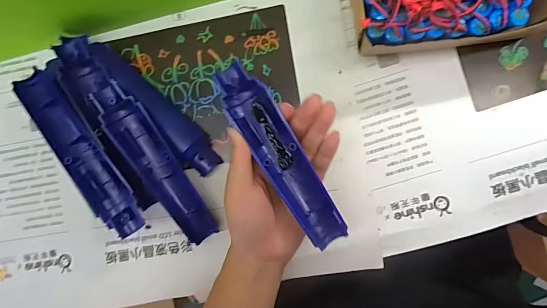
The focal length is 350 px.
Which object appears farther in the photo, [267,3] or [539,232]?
[539,232]

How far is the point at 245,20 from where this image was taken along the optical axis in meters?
0.351

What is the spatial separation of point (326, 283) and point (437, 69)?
26.8 cm

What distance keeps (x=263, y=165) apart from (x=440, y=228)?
182 mm

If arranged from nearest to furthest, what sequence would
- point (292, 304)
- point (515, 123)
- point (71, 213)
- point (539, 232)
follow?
point (515, 123) < point (71, 213) < point (292, 304) < point (539, 232)

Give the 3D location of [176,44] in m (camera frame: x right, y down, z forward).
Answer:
(-0.098, -0.111, 0.357)

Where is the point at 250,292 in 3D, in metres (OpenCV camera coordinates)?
(-0.020, 0.123, 0.311)

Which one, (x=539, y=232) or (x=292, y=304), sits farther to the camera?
(x=539, y=232)

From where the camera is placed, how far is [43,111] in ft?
1.042

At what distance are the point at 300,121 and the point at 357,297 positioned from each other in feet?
0.825

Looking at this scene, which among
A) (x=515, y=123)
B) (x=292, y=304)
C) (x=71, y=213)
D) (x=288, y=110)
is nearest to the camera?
(x=288, y=110)

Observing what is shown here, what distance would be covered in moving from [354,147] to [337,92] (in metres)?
0.057

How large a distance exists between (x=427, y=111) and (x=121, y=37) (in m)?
0.315

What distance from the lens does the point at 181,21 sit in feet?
1.167

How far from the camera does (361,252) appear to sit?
343 mm

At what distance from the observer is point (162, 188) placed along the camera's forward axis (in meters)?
0.342

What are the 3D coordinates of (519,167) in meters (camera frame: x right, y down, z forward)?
(0.231, 0.012, 0.325)

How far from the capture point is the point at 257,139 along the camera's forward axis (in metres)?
0.299

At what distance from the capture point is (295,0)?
345mm

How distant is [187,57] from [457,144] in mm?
278

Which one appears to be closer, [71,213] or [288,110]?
[288,110]

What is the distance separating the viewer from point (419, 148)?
33.8 centimetres

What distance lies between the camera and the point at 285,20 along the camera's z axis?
347mm
